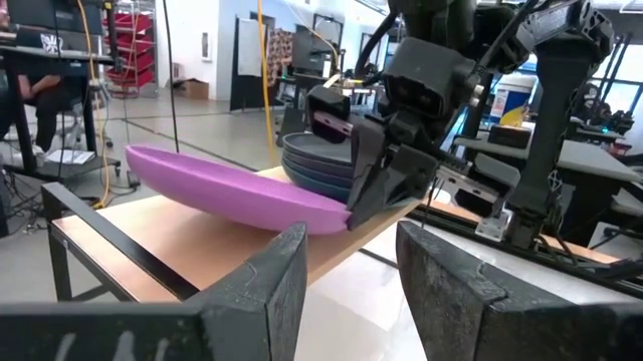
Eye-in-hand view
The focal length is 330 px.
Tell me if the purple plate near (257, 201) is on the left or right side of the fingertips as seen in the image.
left
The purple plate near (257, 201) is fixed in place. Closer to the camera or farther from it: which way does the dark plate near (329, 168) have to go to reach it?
closer
